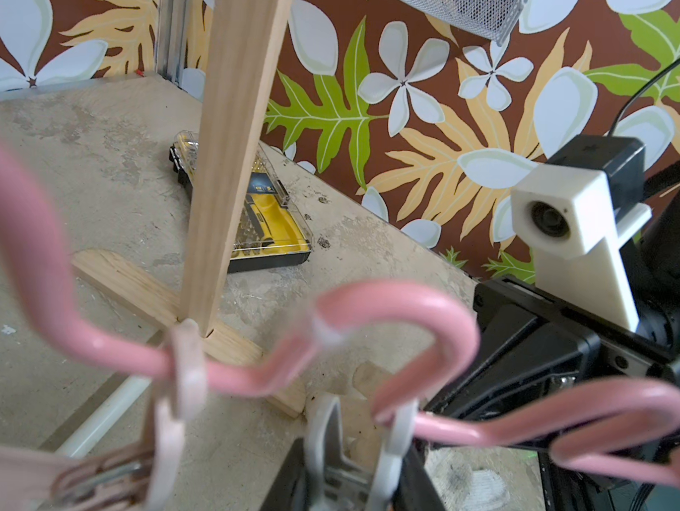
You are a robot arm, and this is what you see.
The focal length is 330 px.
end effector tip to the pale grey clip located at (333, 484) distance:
0.5in
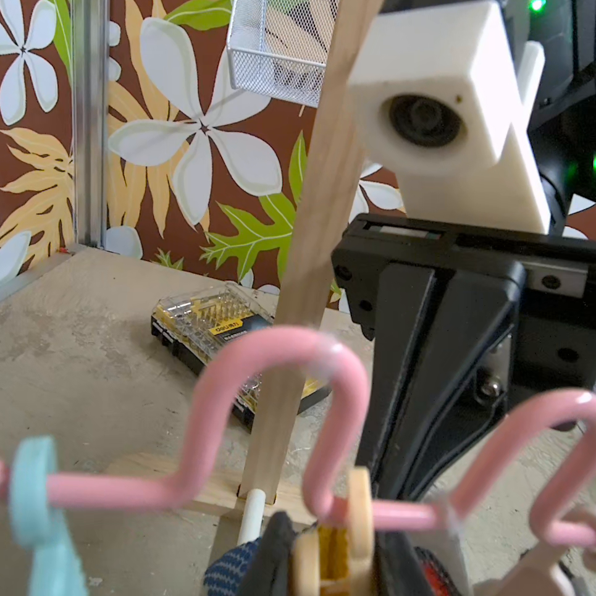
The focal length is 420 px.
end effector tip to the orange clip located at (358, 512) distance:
1.1in
